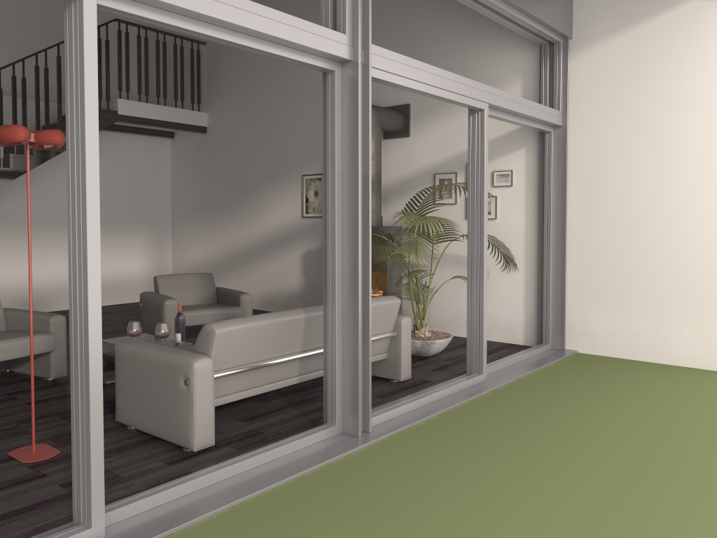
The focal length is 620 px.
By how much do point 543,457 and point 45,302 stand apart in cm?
777

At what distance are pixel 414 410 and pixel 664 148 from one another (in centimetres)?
339

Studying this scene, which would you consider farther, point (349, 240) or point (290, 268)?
point (290, 268)

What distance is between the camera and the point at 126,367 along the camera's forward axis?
3.78 m

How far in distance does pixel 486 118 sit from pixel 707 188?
83.6 inches

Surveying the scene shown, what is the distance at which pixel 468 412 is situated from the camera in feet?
13.8

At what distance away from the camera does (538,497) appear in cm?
290

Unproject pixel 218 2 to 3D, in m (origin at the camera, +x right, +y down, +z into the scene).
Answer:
(-0.64, -1.12, 2.85)

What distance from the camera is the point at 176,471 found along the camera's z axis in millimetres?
3210

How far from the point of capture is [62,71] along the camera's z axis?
9.98m

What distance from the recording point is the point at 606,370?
536 centimetres

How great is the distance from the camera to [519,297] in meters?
6.49

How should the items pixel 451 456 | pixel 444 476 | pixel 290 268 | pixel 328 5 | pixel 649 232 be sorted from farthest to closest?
pixel 290 268
pixel 649 232
pixel 328 5
pixel 451 456
pixel 444 476

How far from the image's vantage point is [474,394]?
14.9 feet

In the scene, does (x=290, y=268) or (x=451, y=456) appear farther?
(x=290, y=268)

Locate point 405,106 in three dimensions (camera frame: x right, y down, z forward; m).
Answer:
(0.55, -1.63, 7.32)

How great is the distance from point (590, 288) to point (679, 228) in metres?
0.97

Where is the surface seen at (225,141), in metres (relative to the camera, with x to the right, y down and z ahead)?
(-2.04, -1.58, 9.49)

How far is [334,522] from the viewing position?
8.74 ft

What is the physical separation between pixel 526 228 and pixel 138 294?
6460mm

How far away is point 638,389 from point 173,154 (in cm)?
810

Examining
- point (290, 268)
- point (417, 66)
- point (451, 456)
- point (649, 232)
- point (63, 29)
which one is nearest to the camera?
point (451, 456)

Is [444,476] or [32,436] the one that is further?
[32,436]
